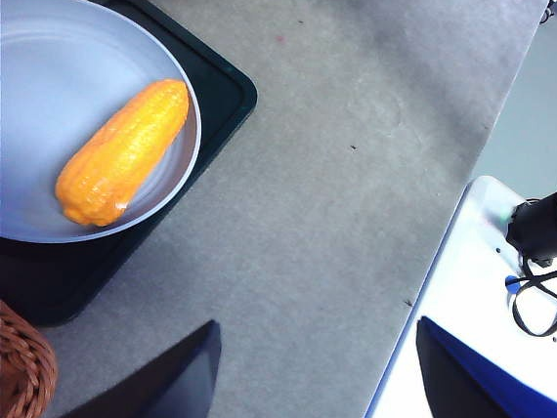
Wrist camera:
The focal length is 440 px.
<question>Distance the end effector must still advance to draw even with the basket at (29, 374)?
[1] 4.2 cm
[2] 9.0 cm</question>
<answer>2</answer>
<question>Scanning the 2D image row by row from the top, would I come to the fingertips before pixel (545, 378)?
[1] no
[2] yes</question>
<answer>2</answer>
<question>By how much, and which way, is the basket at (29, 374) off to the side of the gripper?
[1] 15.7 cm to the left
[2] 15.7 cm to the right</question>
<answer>1</answer>
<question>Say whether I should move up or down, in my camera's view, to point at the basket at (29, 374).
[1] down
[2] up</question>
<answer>1</answer>
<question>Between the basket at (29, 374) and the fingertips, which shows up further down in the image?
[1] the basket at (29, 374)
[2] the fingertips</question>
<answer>1</answer>
